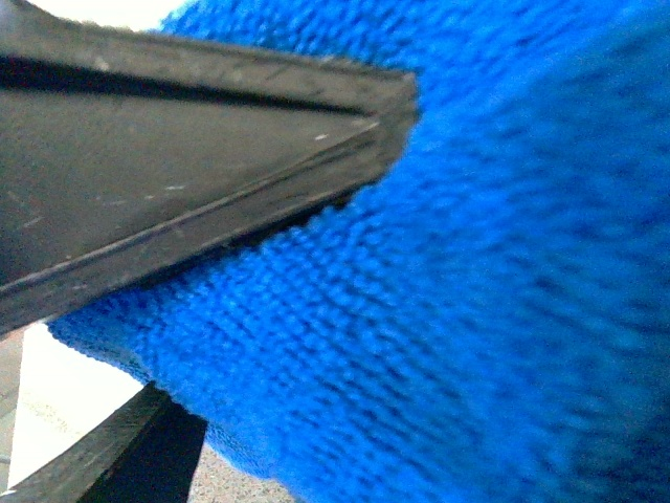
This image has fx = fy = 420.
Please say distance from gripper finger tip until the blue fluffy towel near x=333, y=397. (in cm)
about 4.1 centimetres
